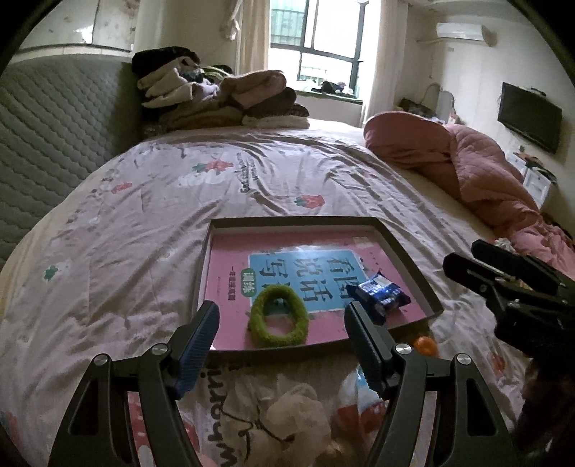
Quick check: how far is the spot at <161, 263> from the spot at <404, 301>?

34.4 cm.

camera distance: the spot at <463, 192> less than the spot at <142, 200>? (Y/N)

N.

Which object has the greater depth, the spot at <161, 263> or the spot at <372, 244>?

The spot at <372, 244>.

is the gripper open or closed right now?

it's open

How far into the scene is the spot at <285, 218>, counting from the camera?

37.0 cm.

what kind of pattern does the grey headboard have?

quilted diamonds

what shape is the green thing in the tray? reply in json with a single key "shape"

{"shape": "ring"}

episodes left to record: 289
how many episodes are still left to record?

289 episodes

